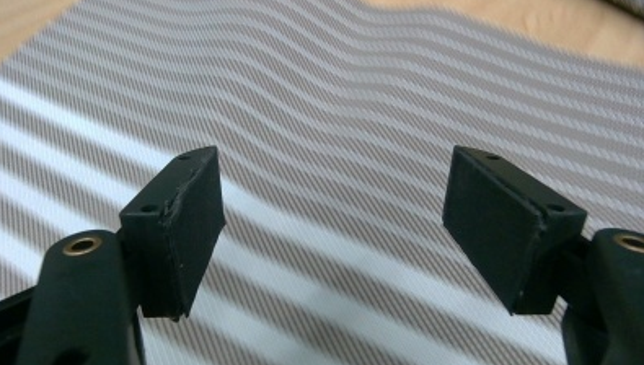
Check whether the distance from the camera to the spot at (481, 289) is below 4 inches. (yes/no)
no
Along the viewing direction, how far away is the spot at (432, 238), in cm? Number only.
15.5
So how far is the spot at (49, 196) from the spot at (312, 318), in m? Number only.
0.145
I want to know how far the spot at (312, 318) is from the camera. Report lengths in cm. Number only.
14.2
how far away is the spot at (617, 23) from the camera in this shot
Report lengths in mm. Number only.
212
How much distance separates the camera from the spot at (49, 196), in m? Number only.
0.173
